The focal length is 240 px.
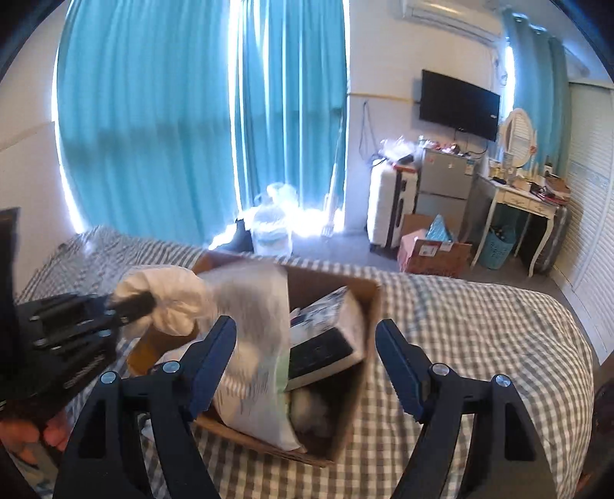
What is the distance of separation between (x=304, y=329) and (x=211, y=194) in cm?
165.4

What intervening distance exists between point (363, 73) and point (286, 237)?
4.557ft

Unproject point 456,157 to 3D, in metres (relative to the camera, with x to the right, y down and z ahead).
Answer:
(0.974, -0.657, 1.220)

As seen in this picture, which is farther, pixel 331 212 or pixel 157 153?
pixel 331 212

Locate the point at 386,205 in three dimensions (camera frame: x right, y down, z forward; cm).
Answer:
(52.6, -35.1, 149.1)

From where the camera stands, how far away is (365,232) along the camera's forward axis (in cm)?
198.8

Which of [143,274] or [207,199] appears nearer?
[143,274]

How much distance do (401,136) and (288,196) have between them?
3.326 feet

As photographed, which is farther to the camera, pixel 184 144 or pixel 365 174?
pixel 365 174

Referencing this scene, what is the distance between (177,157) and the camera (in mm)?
1160

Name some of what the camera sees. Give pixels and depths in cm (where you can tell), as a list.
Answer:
- box (368, 307)
- packet (253, 346): 17.1 cm

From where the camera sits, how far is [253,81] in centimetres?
155.2

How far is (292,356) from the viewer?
18.5 cm

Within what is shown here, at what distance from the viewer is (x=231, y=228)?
192.0 cm

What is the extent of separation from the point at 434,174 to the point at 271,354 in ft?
5.132

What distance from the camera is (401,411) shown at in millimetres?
230

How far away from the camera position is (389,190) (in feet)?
4.674

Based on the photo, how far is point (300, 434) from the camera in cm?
19.0
